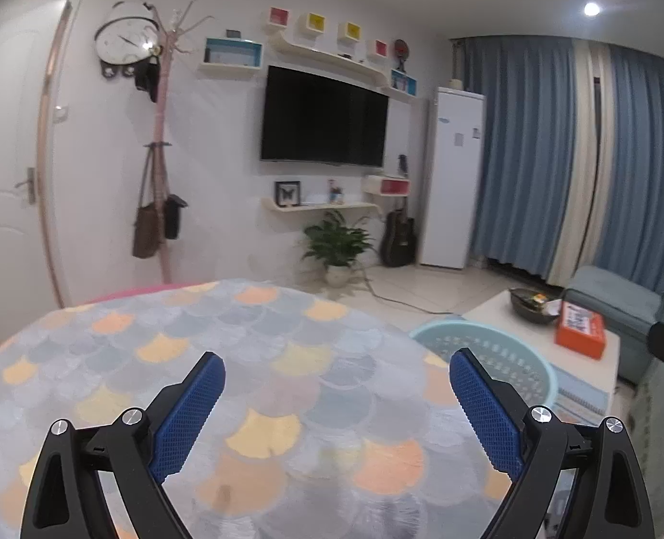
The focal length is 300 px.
Which of the scale-patterned tablecloth located at 261,340 and the surface at 381,35 is at the greater distance from the camera? surface at 381,35
Depth to the surface at 477,251, please. Report lengths in meters. 2.77
Using depth, how far is the surface at 508,134 from the surface at 346,263 in meters? 2.04
